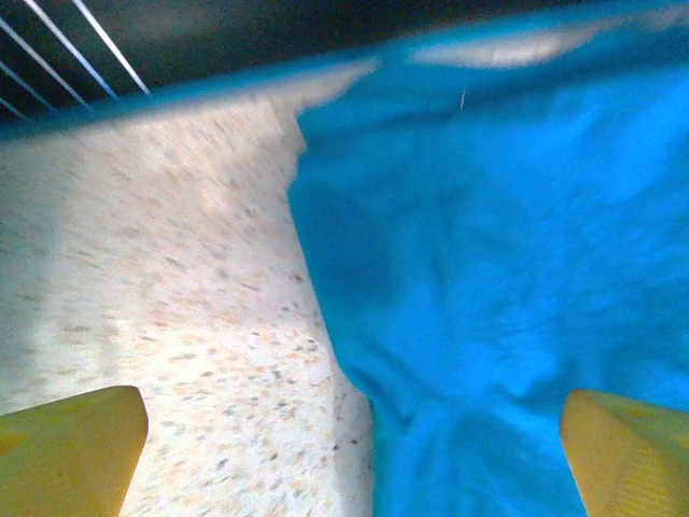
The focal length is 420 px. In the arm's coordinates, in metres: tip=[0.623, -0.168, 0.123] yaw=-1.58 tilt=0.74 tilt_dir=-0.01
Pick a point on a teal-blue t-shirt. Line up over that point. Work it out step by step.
Teal-blue t-shirt: pixel (506, 268)
Going straight down, the gripper lands at: (351, 391)
Offset right in the picture ≈ 0.067 m
Offset up in the picture ≈ 0.051 m
Picture right, in the arm's axes = (cos(yaw), sin(yaw)) = (cos(-1.58), sin(-1.58)) = (-0.009, -1.000)
Picture up, in the arm's axes = (-sin(yaw), cos(yaw)) = (1.000, -0.009)
Move = offset right × picture right + offset up × picture up = 0.067 × (-0.009, -1.000) + 0.051 × (1.000, -0.009) = (0.050, -0.067) m
Target = tip + move = (0.623, -0.168) + (0.050, -0.067) = (0.673, -0.235) m
Length of the move = √(0.050² + (-0.067)²) = 0.084 m
Already lined up (within 0.02 m)? 0.084 ≥ 0.02, so no
